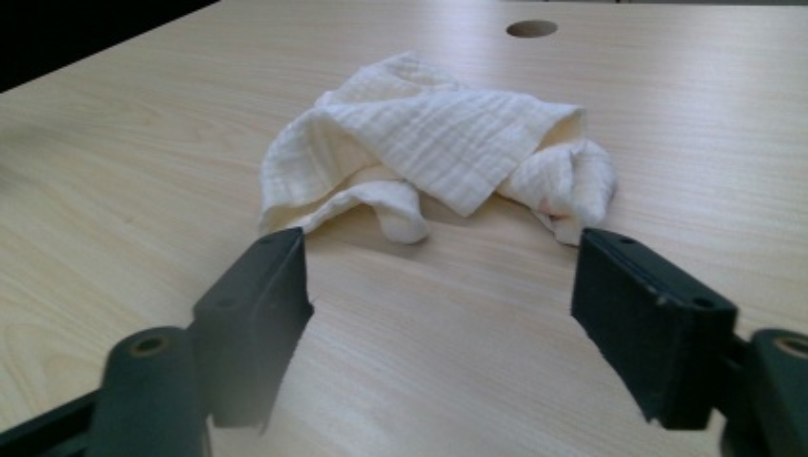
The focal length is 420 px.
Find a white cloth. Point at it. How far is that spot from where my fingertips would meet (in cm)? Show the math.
Where the fingertips would meet: at (436, 252), depth ≈ 11.2 cm
White cloth: at (404, 134), depth ≈ 21.8 cm
Ahead = object depth - fingertip depth = 21.8 - 11.2 = 10.6 cm
Right of the fingertips ≈ -0.8 cm
Down from the fingertips ≈ -5.6 cm
Total distance = sqrt(ahead^2 + right^2 + down^2) = sqrt(10.6^2 + (-0.8)^2 + (-5.6)^2) = 12.0 cm
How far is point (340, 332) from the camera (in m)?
0.182
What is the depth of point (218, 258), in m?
0.229
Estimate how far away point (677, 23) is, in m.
0.370
